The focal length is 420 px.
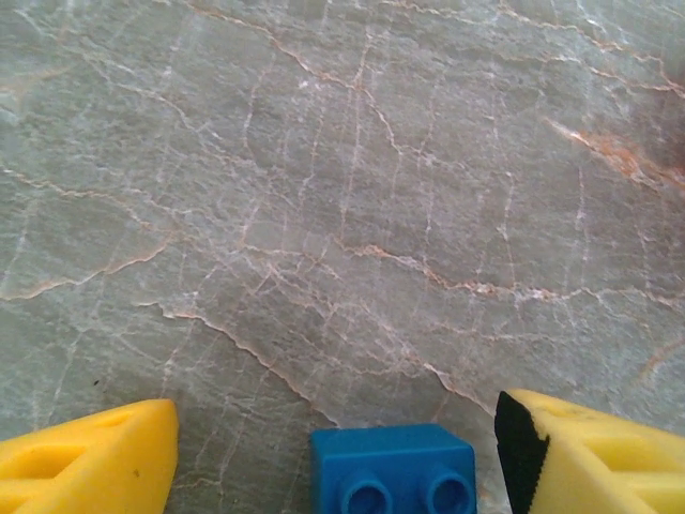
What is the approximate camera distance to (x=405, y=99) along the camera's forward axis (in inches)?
4.50

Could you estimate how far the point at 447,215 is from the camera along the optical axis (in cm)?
11.2

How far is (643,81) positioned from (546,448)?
4.71 inches

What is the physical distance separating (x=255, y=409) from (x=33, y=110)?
0.286 feet

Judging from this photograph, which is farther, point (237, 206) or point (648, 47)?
point (648, 47)

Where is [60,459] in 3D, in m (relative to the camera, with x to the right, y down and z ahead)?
(-0.049, 0.036, 0.073)

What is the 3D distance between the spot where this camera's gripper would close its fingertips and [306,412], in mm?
10

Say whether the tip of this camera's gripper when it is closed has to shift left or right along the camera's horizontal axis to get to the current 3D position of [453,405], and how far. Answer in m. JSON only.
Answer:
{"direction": "right", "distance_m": 0.028}

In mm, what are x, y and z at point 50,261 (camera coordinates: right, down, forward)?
(-65, 1, 94)

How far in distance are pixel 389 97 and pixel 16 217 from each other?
0.095 meters

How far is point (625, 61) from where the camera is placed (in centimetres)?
12.8

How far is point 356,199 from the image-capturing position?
0.108 metres

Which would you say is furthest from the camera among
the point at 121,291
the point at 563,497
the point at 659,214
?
the point at 659,214

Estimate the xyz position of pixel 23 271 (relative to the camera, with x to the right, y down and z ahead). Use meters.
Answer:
(-0.070, 0.003, 0.093)

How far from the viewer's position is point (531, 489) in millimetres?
76

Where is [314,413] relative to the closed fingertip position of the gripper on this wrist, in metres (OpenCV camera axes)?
(-0.007, 0.002, 0.005)

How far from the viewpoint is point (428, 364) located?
10.5 cm

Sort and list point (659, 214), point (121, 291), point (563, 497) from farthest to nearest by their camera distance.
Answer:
point (659, 214)
point (121, 291)
point (563, 497)

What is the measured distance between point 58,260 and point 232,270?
3.9cm

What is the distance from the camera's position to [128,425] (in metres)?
0.076

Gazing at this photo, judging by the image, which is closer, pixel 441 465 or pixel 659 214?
pixel 441 465

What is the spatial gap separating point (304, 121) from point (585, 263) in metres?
0.086

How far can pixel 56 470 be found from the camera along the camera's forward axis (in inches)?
2.85

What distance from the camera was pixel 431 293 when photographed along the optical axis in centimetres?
10.8

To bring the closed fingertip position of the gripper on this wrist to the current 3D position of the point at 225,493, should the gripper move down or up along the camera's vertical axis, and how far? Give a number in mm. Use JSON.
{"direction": "down", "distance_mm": 18}

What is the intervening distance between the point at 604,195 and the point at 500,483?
0.084m
